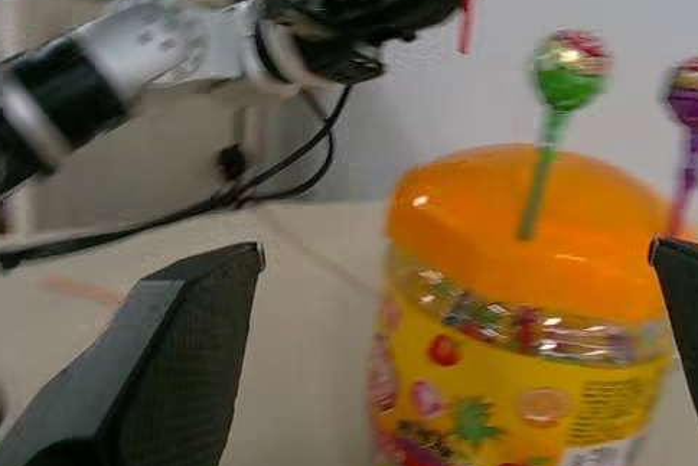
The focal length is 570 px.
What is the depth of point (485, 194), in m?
0.212
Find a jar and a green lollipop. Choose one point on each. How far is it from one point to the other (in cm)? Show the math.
Jar: pixel (519, 354), depth ≈ 20.3 cm
Green lollipop: pixel (571, 59), depth ≈ 17.3 cm
Difference in the image plane ≈ 9.7 cm
Depth difference = 20.3 − 17.3 = 3.0 cm
Straight-line distance = √(difference in the image plane² + depth difference²) = √(9.7² + 3.0²) = 10.2 cm
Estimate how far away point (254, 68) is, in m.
0.330
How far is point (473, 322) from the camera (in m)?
0.210
